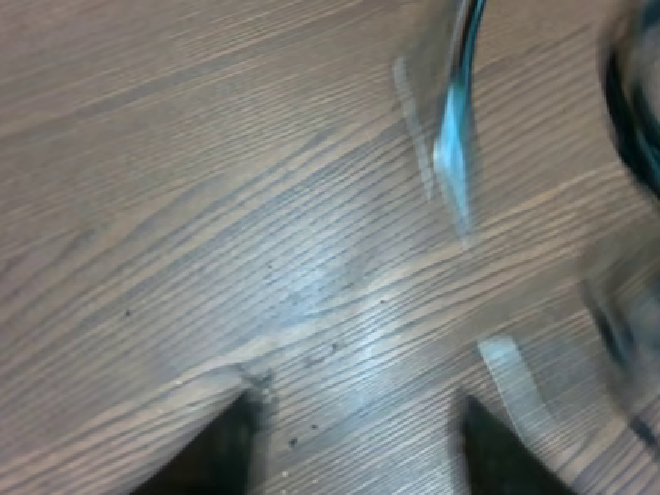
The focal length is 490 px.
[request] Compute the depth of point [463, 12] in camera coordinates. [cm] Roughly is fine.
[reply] 42
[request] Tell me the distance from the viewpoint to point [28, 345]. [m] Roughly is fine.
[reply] 0.33
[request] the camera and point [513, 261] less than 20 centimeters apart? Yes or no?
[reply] No.
